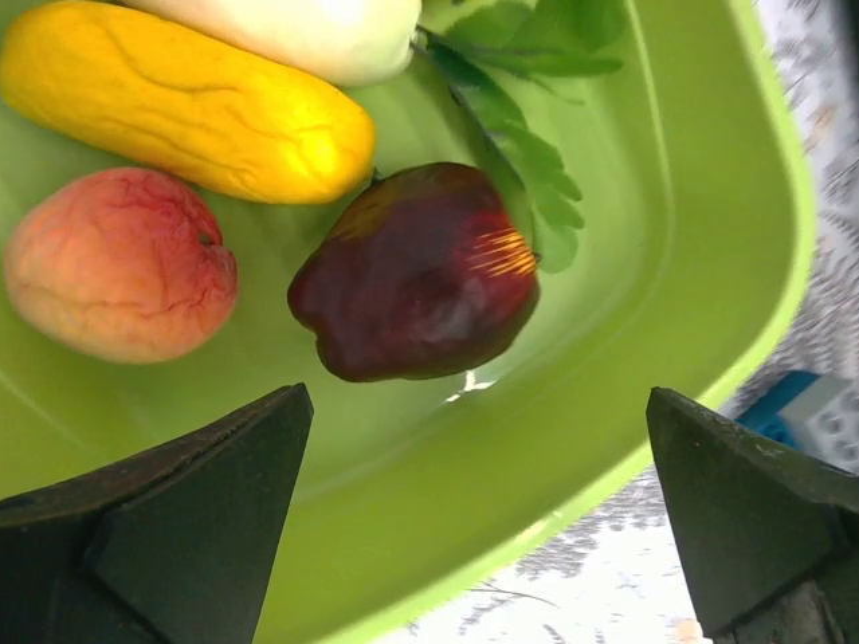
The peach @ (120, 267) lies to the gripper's left.
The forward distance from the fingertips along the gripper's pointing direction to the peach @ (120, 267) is 3.8 cm.
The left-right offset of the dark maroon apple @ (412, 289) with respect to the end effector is 2.0 cm left.
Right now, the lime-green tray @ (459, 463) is 8.6 cm from the gripper tips.
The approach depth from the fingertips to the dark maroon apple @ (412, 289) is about 4.1 cm.
